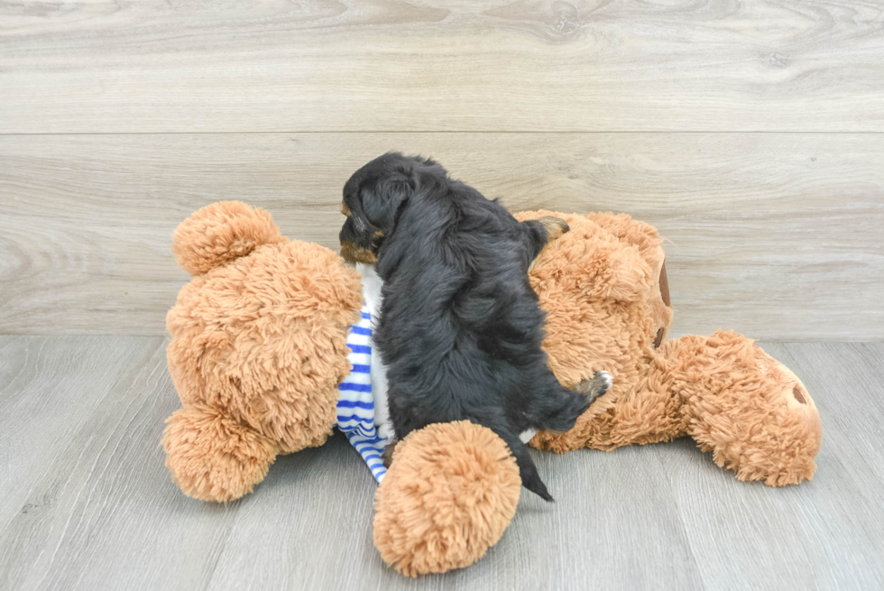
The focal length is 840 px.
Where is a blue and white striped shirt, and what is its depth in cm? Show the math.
Pixel: (362, 388)
Endpoints: (363, 267), (378, 480)
Span in pixels = √((378 − 363)² + (480 − 267)²) = 214 px
Real span ≈ 14.9 cm
Depth = focal length × real span ÷ span in pixels = 840 × 14.9 ÷ 214 = 58.5 cm
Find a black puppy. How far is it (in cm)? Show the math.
Pixel: (456, 305)
Endpoints: (383, 156), (551, 497)
Span in pixels = √((551 − 383)² + (497 − 156)²) = 380 px
Real span ≈ 24.5 cm
Depth = focal length × real span ÷ span in pixels = 840 × 24.5 ÷ 380 = 54.2 cm
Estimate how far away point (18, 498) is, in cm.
60.4
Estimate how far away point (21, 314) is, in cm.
82.0
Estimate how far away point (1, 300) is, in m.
0.814
